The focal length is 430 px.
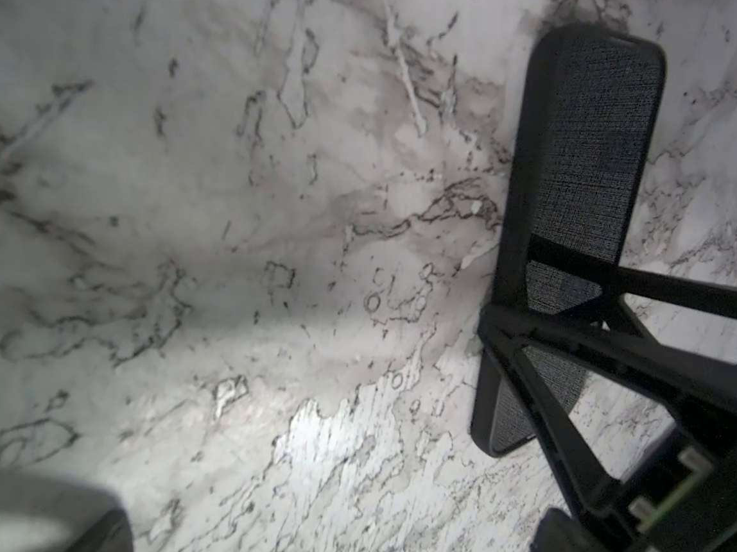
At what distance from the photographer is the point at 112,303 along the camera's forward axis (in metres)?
0.08

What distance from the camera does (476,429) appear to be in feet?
0.59

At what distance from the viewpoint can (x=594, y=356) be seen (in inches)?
5.27

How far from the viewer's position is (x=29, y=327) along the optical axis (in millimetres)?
70

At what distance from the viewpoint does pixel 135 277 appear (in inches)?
3.14

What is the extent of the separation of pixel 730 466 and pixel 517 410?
0.274ft

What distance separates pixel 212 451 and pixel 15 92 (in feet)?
0.26

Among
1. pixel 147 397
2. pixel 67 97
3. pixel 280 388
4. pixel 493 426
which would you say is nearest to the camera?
pixel 67 97

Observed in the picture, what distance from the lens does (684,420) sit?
0.11m

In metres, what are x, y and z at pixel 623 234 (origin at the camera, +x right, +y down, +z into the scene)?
(0.109, -0.016, 0.199)

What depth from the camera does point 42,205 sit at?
6.7 cm

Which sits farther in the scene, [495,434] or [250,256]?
[495,434]

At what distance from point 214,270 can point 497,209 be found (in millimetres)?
101

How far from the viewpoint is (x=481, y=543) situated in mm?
219

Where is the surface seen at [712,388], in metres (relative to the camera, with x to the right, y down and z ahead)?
(0.079, 0.025, 0.107)

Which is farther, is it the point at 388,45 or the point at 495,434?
the point at 495,434

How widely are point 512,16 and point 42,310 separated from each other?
0.455ft

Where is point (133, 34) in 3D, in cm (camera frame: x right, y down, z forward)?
(-4.0, -3.8, 7.0)

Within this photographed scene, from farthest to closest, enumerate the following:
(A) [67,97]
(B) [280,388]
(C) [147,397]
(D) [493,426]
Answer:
(D) [493,426]
(B) [280,388]
(C) [147,397]
(A) [67,97]

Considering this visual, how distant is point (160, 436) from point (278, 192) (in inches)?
2.26

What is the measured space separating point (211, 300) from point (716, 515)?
12.3 cm

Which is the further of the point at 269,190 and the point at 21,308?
the point at 269,190

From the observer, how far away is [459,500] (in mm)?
190
